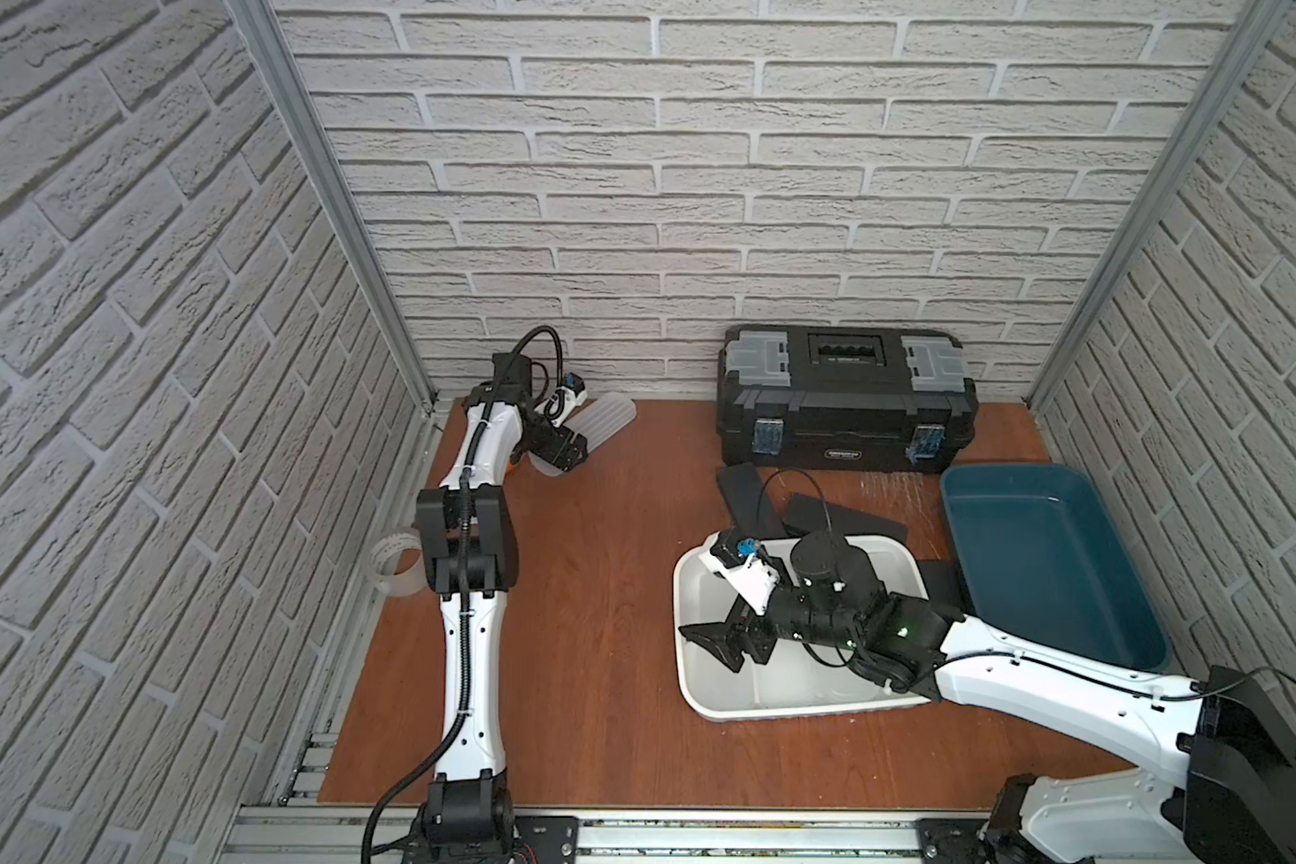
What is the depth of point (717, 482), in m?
1.103
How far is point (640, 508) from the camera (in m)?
1.075
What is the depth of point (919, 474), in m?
1.122
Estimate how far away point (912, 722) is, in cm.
85.4
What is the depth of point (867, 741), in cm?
84.4
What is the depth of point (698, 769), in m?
0.819
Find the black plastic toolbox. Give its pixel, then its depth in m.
(791, 396), 0.998 m
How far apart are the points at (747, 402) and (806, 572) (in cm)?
45.5
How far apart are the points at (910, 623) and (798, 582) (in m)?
0.110
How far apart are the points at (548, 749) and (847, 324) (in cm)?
83.8
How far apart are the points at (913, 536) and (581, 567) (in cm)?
53.5
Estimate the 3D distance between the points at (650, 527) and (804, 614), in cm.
44.3
